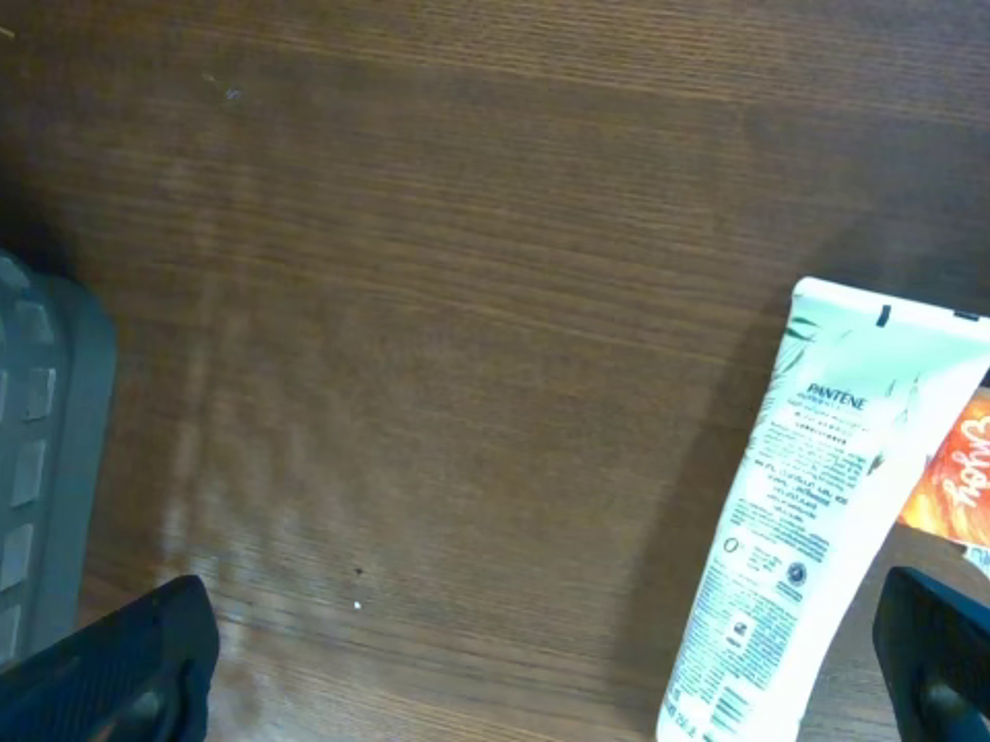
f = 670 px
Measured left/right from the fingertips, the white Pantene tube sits 117mm right.
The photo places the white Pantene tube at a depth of 230mm.
